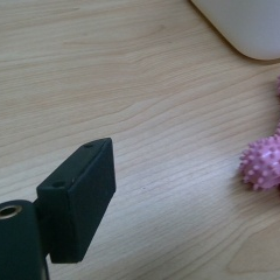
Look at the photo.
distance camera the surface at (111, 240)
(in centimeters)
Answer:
14.4 cm
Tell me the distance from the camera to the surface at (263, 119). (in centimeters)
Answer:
18.6 cm
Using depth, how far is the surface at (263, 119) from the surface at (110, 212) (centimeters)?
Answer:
13.2 cm
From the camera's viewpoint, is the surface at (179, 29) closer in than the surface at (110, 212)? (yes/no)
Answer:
No
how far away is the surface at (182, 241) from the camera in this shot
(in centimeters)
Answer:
14.0 cm
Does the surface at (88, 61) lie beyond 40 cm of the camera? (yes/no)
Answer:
No
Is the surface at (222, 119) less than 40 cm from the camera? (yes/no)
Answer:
Yes
